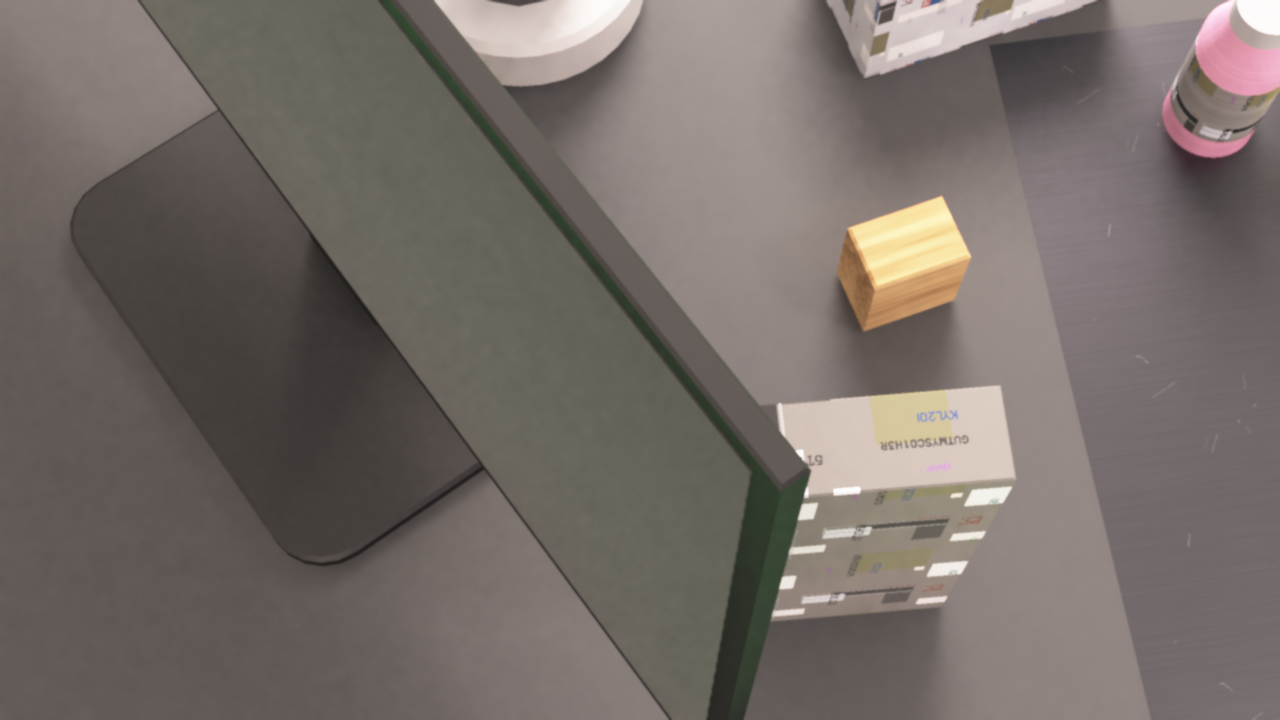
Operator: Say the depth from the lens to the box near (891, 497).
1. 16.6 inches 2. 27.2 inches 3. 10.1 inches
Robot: 2.
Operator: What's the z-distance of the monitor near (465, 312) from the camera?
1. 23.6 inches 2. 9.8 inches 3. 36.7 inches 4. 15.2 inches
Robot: 1.
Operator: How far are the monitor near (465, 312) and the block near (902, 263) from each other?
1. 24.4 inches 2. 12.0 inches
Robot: 2.
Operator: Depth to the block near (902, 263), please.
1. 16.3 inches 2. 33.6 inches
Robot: 2.
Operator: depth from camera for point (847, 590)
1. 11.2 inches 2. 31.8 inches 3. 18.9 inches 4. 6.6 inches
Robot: 2.
